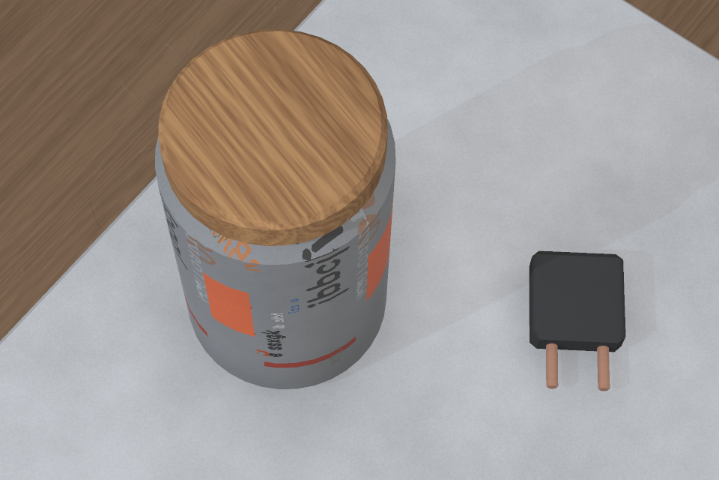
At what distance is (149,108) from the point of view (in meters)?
1.410

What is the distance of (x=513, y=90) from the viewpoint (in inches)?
24.39

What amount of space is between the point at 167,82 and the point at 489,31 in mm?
827

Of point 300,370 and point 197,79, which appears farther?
point 300,370

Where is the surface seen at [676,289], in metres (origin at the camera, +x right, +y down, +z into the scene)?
(0.122, 0.019, 0.583)

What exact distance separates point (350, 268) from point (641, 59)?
20.6cm

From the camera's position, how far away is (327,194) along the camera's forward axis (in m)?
0.444

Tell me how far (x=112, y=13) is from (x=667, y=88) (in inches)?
36.25

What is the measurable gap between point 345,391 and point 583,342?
90 millimetres

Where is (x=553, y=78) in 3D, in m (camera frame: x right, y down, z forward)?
(0.080, -0.066, 0.622)

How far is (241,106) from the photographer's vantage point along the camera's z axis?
0.456 metres

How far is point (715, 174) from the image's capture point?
0.604m

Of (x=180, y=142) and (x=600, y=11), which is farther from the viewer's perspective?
(x=600, y=11)

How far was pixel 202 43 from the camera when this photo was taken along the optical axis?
4.725 ft

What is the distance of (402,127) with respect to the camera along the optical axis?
2.006 ft

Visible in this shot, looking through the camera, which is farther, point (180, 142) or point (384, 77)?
point (384, 77)

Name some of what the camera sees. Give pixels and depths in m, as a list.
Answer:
- jar (278,204): 0.443 m

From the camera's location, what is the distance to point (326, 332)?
516 millimetres
